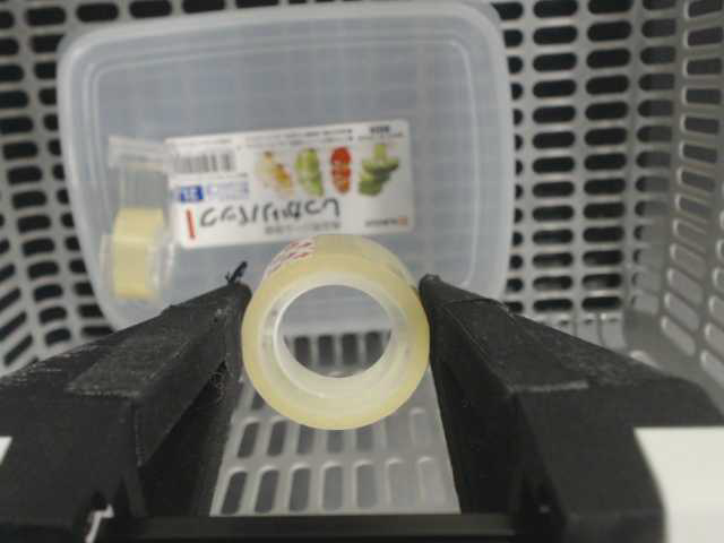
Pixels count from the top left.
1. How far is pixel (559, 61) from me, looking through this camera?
Approx. 40.2 cm.
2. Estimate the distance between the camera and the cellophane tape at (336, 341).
Approx. 38.2 cm.
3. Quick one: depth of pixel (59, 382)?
Approx. 10.5 cm.
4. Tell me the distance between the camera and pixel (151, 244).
Approx. 32.1 cm.
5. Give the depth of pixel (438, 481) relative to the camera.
Approx. 34.6 cm.
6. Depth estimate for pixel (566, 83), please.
Approx. 40.5 cm.
